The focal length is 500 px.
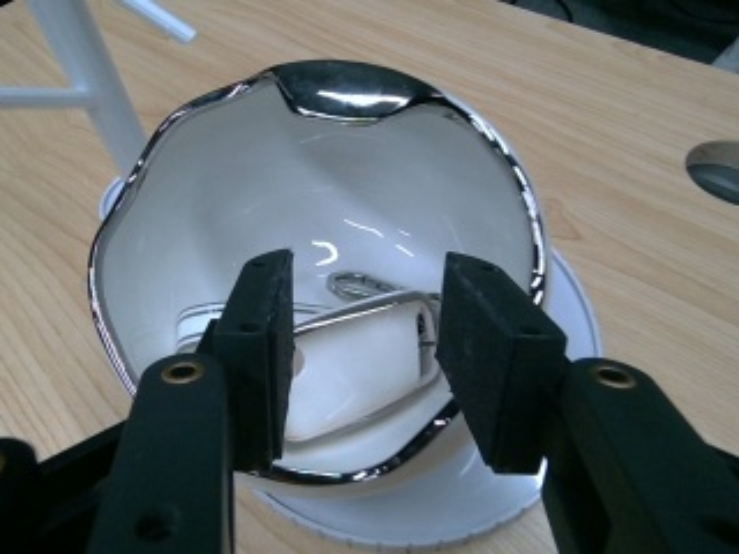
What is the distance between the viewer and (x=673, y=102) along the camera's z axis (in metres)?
0.313

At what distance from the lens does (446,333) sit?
0.100 meters

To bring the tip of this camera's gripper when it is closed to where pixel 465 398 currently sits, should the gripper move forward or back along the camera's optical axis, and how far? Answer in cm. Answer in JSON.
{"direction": "back", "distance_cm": 2.0}

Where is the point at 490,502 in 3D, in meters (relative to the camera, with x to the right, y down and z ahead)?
(0.041, 0.077, 0.174)

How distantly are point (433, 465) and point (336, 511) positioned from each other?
60mm

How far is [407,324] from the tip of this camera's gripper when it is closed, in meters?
0.065

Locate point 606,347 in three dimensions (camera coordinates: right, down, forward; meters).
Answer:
(0.100, 0.030, 0.223)

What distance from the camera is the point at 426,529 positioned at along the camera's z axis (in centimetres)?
17.0

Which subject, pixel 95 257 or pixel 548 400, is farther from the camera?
pixel 95 257

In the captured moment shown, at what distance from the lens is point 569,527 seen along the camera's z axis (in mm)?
69

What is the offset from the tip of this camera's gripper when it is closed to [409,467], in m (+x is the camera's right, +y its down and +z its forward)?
(0.010, 0.040, 0.011)

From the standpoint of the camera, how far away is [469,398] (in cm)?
9.0

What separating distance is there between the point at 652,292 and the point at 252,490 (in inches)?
7.67

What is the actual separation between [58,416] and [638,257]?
27.5 centimetres

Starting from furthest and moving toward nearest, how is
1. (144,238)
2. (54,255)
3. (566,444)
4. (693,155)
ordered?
(693,155) → (54,255) → (144,238) → (566,444)

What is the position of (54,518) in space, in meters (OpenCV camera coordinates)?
(-0.038, 0.030, 0.058)

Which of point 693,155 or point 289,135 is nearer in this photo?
point 289,135

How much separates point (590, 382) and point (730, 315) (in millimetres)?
204

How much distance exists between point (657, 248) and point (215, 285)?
0.680 feet

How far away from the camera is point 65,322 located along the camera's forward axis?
0.764 ft

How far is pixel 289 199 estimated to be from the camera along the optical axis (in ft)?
0.643

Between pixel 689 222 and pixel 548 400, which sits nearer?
pixel 548 400

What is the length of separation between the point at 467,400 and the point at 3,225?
294 mm

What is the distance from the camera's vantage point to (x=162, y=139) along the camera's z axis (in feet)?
0.511

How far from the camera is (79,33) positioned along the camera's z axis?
17.9cm

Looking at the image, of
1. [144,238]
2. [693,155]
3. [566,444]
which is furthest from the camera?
[693,155]

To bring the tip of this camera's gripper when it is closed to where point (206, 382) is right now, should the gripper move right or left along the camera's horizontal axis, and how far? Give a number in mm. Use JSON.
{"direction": "left", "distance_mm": 22}
